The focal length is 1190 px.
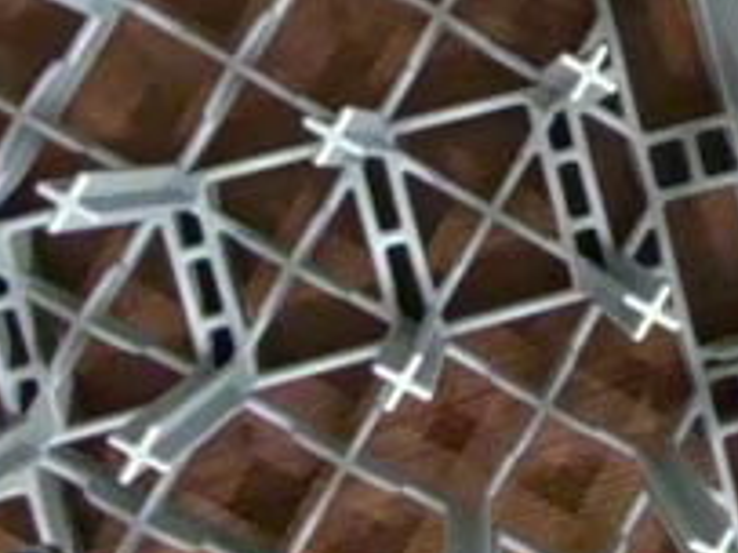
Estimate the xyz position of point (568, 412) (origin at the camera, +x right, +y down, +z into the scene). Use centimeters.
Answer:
(5.6, 3.8, 32.8)

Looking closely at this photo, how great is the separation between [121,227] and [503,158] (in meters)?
0.10

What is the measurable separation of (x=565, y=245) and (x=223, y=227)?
0.294 ft

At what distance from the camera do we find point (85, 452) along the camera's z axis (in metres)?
0.34

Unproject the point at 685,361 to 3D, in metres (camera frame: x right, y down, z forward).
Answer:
(0.088, 0.024, 0.323)

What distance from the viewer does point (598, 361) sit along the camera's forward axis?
32.9cm

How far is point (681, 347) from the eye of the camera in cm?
32.1

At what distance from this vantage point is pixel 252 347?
330 mm

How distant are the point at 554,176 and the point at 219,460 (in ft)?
0.39

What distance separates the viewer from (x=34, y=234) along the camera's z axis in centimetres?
33.8

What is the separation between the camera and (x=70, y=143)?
33.2 cm

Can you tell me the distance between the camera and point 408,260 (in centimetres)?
32.7

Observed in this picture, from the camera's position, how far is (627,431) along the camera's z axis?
1.082 feet

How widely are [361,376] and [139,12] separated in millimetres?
112

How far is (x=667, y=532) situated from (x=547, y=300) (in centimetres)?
7.7

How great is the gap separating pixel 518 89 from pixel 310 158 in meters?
0.06

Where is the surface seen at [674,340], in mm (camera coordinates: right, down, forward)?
(85, 18, 324)

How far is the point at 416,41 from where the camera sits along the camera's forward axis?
12.83 inches
